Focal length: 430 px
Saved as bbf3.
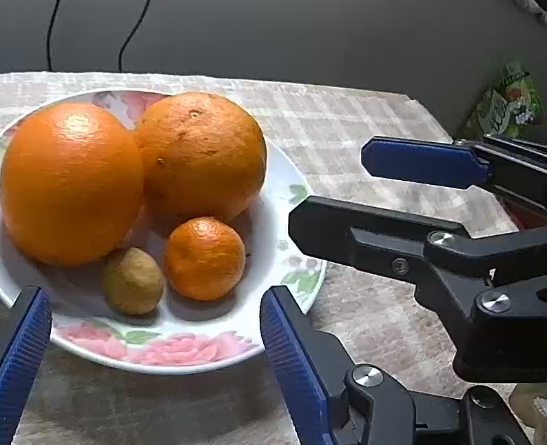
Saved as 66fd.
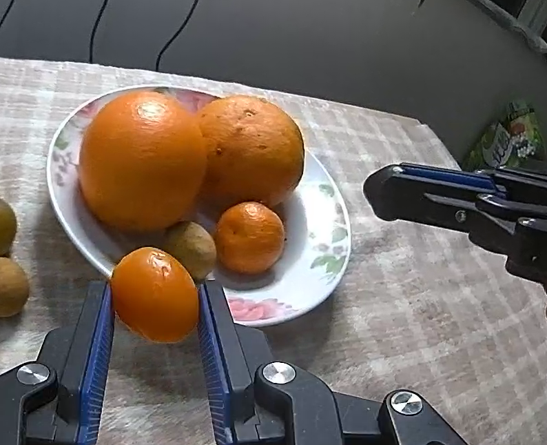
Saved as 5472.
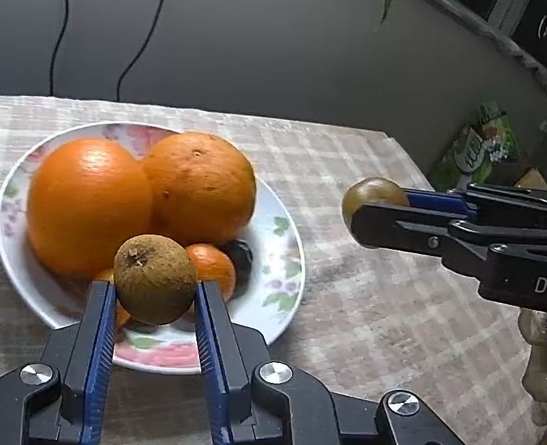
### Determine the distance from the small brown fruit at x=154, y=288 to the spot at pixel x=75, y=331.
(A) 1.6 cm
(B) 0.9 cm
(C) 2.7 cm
C

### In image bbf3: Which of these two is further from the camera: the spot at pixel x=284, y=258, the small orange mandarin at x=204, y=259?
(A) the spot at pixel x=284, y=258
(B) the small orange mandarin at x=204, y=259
A

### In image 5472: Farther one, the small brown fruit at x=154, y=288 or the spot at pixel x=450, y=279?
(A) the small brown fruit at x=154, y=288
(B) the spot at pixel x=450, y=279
B

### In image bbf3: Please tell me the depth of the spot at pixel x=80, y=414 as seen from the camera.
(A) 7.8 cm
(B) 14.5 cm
B

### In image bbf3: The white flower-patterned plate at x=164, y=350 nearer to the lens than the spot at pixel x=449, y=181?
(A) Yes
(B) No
A

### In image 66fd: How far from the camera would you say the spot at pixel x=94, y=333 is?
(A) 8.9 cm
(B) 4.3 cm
A

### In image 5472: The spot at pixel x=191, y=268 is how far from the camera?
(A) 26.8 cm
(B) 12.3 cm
B

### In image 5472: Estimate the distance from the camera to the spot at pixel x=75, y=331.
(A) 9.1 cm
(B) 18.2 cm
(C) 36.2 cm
A

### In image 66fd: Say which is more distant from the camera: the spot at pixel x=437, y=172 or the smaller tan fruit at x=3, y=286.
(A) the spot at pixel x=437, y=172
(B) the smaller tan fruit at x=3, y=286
A

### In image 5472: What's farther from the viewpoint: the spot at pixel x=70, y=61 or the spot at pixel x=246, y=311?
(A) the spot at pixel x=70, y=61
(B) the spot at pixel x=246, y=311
A

